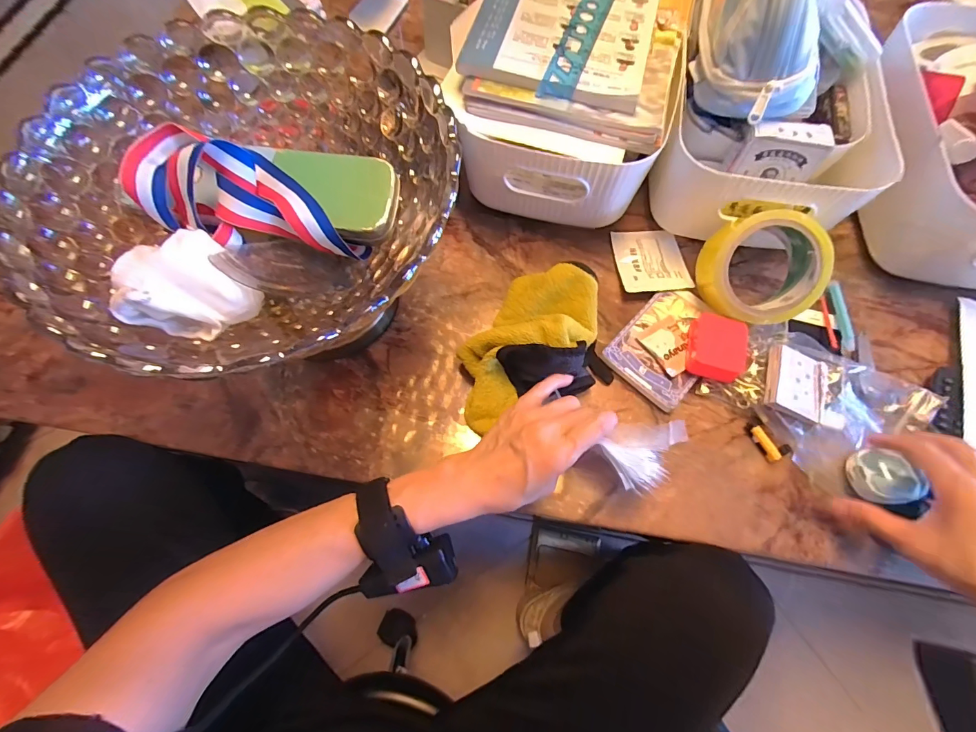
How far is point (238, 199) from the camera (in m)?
0.264
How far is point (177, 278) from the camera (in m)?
0.249
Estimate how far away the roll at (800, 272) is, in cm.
39.7
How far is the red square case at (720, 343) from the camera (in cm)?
39.2
